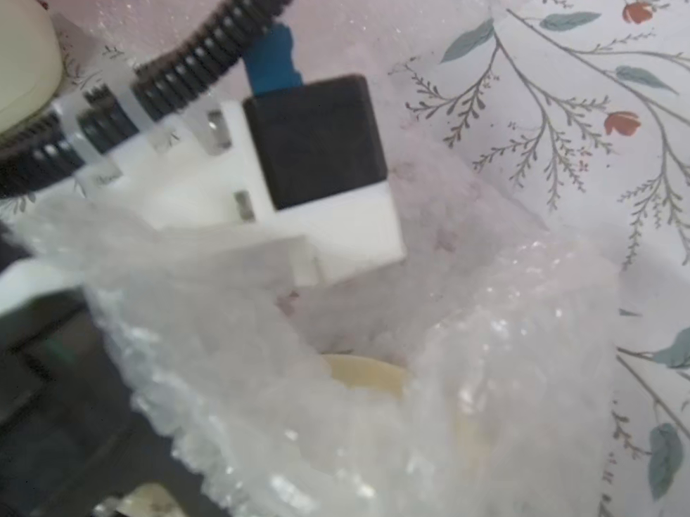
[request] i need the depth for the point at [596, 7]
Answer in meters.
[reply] 0.249 m.
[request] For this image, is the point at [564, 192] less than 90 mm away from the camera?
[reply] No.
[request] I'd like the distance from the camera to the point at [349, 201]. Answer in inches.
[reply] 4.7 in.
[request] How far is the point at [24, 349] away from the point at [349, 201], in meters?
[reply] 0.070 m.
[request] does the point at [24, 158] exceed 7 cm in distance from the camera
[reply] Yes.
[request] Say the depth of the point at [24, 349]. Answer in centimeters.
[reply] 9.4 cm.
